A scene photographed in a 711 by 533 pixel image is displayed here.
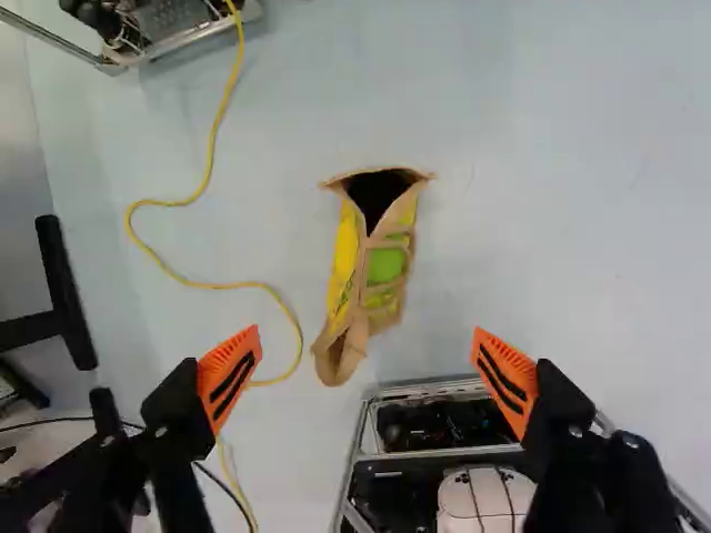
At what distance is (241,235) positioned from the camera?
84.0cm

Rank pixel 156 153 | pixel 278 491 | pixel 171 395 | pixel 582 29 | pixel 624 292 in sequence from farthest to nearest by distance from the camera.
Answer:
pixel 278 491, pixel 156 153, pixel 624 292, pixel 582 29, pixel 171 395

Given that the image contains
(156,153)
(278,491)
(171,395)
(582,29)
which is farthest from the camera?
(278,491)

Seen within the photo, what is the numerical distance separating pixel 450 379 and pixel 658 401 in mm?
604

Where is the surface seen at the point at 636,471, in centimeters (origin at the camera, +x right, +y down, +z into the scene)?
(9.4, 6.7, 9.0)

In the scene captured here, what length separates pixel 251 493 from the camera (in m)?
1.020

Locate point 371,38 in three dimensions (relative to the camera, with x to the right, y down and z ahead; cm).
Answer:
(1.2, -62.5, 67.9)

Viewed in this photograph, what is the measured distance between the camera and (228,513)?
1.054 metres

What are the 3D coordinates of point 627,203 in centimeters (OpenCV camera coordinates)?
(67.7, -19.7, 68.1)

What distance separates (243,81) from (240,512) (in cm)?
153.0

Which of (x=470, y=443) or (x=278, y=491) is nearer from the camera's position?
(x=470, y=443)

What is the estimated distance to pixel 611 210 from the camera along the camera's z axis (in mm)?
689

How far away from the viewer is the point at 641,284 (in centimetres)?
71.6

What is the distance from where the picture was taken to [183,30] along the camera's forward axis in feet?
2.180

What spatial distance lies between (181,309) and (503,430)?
1071 millimetres

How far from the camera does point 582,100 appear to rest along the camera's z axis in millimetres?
647

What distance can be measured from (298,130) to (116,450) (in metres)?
0.821

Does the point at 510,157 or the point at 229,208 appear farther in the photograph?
the point at 229,208

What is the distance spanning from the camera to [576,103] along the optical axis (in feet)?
2.133

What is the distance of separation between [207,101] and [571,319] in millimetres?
1235

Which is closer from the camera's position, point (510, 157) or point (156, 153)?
point (510, 157)

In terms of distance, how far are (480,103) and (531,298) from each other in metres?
0.544

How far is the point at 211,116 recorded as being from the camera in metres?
0.778
